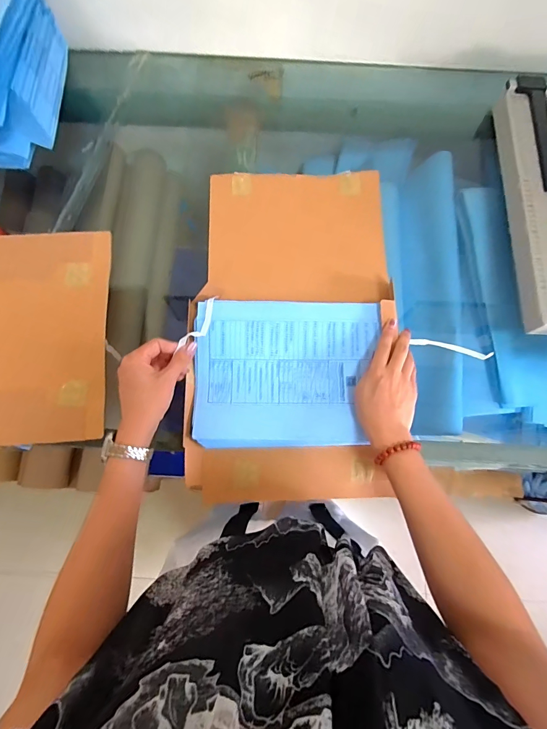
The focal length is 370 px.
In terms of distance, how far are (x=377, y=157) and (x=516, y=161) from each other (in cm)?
29.2

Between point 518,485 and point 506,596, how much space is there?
105.5cm

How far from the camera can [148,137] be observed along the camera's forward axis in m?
1.014

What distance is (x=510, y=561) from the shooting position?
148.6 centimetres

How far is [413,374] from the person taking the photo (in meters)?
0.532

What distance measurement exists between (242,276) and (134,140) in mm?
661

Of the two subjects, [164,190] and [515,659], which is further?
[164,190]

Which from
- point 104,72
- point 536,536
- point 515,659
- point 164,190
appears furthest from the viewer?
point 536,536

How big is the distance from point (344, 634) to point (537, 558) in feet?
5.390

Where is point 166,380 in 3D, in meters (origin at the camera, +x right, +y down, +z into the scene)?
(-0.131, 0.019, 0.455)

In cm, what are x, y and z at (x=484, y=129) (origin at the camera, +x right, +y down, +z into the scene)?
(44.5, -49.4, 77.8)

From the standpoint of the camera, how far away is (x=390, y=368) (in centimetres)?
51.7

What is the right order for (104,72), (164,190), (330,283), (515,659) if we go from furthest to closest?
1. (164,190)
2. (104,72)
3. (330,283)
4. (515,659)

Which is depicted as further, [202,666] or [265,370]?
[265,370]

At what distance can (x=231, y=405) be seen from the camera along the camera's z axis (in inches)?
21.29

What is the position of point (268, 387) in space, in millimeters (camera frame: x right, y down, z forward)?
(-8, 34, 549)

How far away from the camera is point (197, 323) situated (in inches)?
21.11

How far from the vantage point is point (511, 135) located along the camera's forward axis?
0.677 metres

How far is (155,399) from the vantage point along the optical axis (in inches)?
17.55

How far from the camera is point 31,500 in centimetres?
147.8

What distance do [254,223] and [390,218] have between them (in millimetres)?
353

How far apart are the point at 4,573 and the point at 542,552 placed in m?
2.077

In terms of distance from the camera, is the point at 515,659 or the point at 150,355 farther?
the point at 150,355
